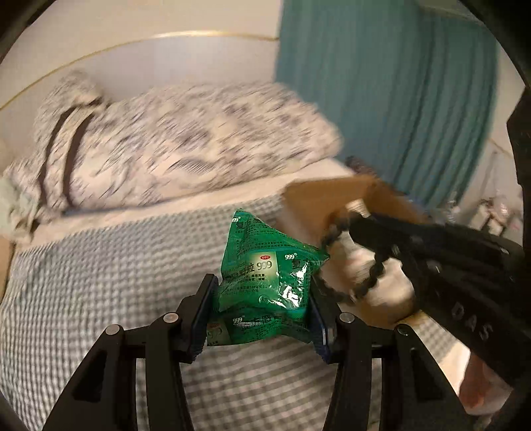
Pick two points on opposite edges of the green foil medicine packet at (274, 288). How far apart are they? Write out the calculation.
Physical size ≈ 4.5 cm
Endpoints: (222, 276), (308, 296)
Size in the image = √((308 - 222)² + (296 - 276)²) = 88 px
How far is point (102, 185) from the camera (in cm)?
38.0
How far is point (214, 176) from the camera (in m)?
0.517
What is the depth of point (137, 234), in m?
0.408
